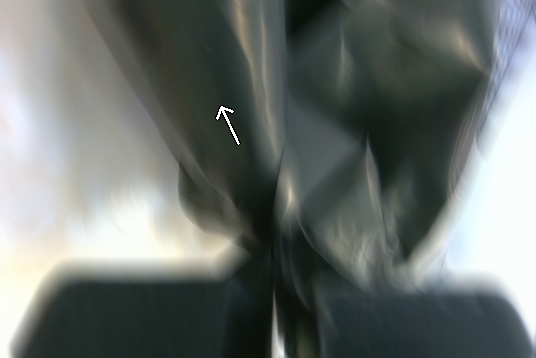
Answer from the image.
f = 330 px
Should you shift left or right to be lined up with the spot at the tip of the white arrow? left
